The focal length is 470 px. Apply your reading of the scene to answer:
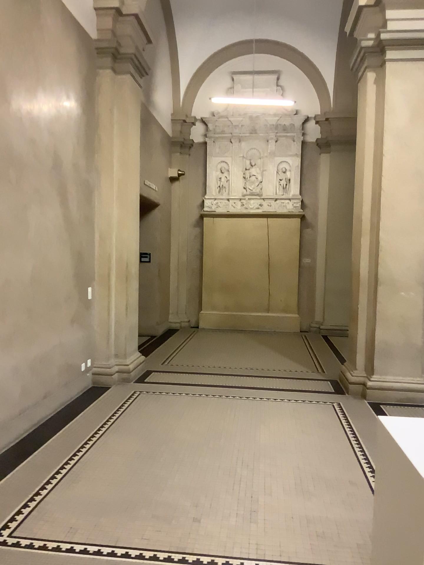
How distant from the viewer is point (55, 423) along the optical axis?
4352 mm

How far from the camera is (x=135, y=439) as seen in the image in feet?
13.3

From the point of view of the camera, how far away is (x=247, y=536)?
273 cm

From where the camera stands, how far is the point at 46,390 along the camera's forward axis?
4680mm

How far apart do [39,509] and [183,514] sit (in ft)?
2.97

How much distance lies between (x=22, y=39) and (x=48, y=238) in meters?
1.76

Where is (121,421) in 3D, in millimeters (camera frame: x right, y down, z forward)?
(-851, 1380, 4453)

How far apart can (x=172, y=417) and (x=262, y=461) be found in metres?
1.20

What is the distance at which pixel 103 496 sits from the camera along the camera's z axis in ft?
10.2

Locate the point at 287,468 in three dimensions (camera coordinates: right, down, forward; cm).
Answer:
(58, 147, 360)

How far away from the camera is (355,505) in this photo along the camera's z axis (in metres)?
3.09

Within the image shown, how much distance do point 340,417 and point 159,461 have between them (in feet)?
6.69

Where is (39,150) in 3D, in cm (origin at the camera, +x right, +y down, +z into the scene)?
(-162, -119, 443)

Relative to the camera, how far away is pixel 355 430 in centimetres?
437

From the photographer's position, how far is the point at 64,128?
4.98 meters

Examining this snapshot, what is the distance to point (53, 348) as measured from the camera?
4809mm
